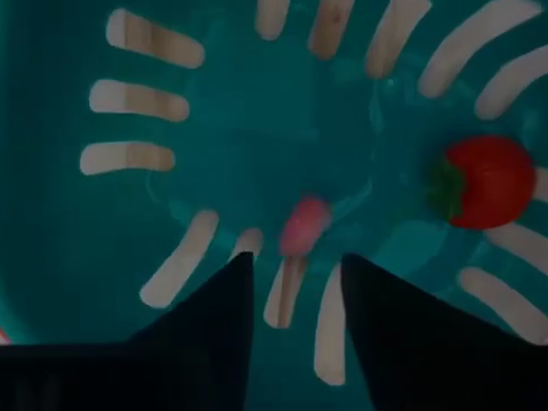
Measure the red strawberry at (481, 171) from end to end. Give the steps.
True size ≈ 4.3 cm
Edge pixels: (481, 136), (481, 230)
Size in pixels = 230 - 136 = 94 px
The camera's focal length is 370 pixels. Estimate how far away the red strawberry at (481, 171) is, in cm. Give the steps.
Depth = focal length × true size / size in pixels = 370 × 4.3 / 94 = 16.9 cm
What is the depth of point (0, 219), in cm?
11.6
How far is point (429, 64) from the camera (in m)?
0.162
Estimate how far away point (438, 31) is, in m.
0.158
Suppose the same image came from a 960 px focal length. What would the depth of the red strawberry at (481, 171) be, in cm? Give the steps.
Depth = focal length × true size / size in pixels = 960 × 4.3 / 94 = 43.9 cm
